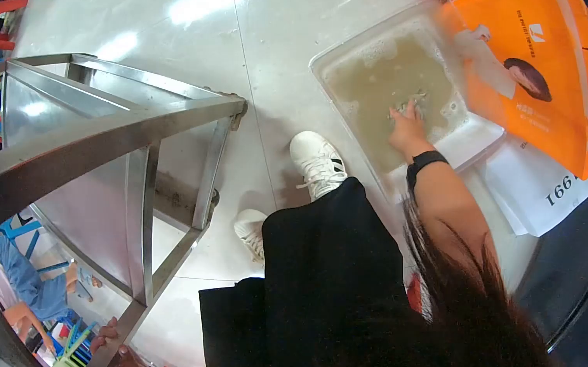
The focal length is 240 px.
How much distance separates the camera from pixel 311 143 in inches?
18.98

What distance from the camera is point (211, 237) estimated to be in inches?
25.90

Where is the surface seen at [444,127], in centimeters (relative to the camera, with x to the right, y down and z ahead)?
(34.1, -12.5, 45.4)

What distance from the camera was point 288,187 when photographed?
1.906 ft

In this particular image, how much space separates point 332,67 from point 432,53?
230 millimetres

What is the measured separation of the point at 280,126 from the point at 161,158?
0.285 m

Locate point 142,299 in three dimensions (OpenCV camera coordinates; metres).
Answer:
(-0.217, 0.167, 0.262)

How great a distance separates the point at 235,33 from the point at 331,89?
25.7cm

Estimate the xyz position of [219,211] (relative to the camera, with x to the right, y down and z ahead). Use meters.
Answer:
(-0.200, 0.077, 0.623)

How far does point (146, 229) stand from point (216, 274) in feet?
1.780

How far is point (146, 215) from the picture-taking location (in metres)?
0.209

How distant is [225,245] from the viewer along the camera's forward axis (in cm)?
65.3

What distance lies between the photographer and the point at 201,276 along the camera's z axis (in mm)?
691

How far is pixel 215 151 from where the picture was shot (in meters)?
0.398

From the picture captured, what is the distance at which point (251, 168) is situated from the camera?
22.36 inches

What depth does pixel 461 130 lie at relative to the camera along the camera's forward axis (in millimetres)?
433
